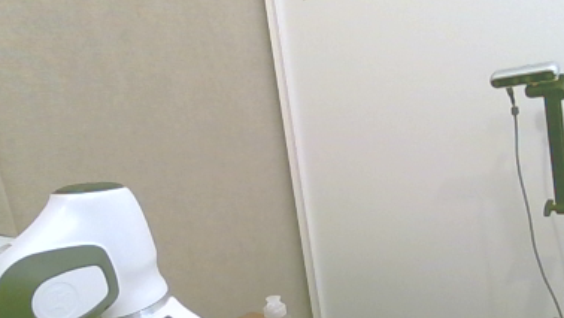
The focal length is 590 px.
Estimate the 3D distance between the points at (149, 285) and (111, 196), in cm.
10.0
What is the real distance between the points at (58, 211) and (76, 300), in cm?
8.8
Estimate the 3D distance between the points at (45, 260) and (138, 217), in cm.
10.4
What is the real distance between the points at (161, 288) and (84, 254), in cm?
10.2
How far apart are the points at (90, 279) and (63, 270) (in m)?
0.027
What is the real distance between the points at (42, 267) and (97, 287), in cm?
5.2
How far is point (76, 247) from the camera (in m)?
0.539
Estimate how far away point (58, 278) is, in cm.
51.7
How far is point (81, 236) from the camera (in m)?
0.550
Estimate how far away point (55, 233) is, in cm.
53.8
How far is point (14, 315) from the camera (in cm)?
50.1
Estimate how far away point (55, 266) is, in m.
0.515
